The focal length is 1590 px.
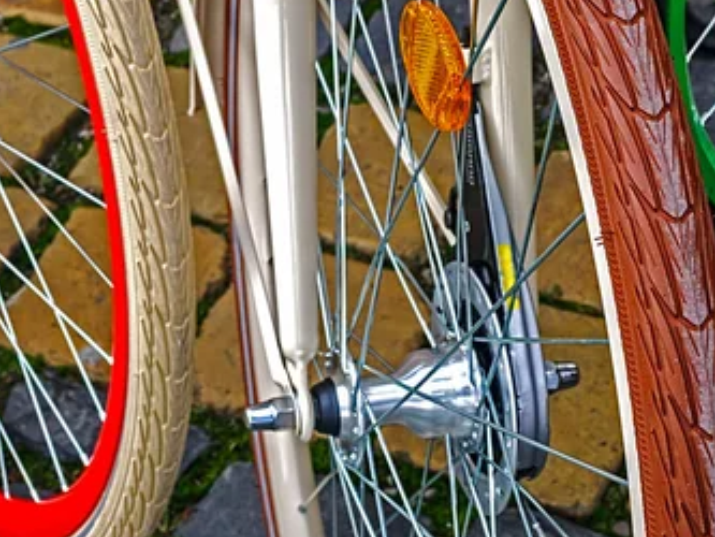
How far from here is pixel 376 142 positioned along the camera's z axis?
2186 mm

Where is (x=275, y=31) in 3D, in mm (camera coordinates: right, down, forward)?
(-61, -179, 1189)

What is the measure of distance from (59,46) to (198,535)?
894mm

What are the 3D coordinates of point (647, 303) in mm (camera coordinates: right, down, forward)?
(151, 18, 837)

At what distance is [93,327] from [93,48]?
0.90 meters

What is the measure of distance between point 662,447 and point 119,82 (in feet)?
1.81

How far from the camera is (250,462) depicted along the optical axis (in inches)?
75.2

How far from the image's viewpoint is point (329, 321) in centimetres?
141

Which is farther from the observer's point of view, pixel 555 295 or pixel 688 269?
pixel 555 295

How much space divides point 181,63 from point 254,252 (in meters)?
1.06

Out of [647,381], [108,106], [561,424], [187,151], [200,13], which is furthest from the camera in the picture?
[187,151]

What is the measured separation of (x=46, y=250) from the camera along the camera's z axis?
7.07 feet

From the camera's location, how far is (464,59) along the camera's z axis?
1083 mm

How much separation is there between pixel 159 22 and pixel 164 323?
3.97ft

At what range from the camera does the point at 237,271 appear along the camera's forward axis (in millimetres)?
1668

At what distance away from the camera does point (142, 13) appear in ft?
4.01

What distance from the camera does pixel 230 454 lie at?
1.92 meters

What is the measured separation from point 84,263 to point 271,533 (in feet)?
2.09

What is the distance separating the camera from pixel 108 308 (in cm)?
207

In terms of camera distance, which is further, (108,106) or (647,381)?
(108,106)

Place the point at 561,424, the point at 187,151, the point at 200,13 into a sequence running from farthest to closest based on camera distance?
the point at 187,151 → the point at 561,424 → the point at 200,13

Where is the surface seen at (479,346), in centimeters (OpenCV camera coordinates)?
(9, 6, 121)

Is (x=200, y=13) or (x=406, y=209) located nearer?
(x=200, y=13)
